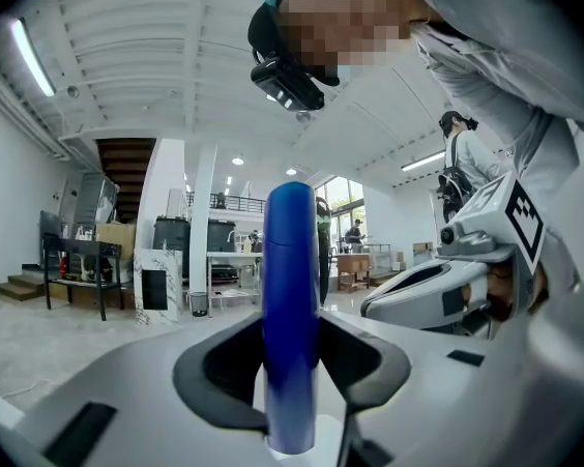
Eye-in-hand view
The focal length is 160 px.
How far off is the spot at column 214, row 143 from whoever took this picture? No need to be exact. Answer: 213 centimetres
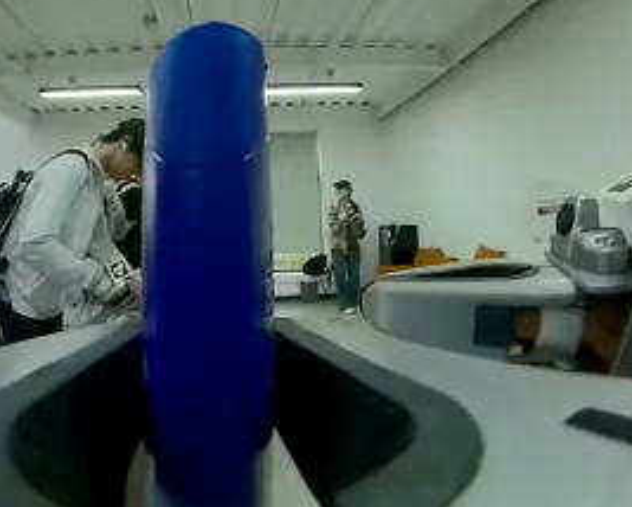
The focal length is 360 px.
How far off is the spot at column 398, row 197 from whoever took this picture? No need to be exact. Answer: 549 centimetres
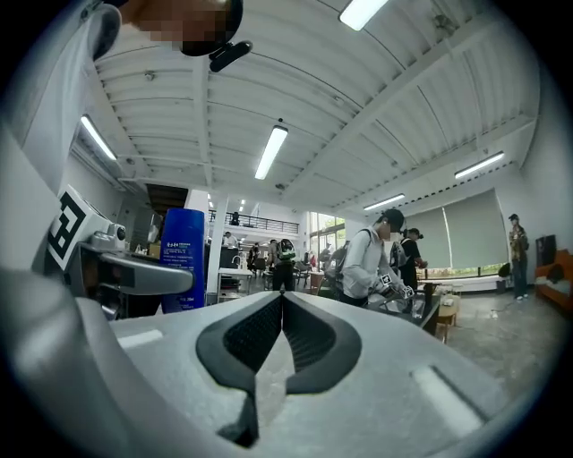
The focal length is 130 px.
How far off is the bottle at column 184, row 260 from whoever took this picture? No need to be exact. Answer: 14 centimetres
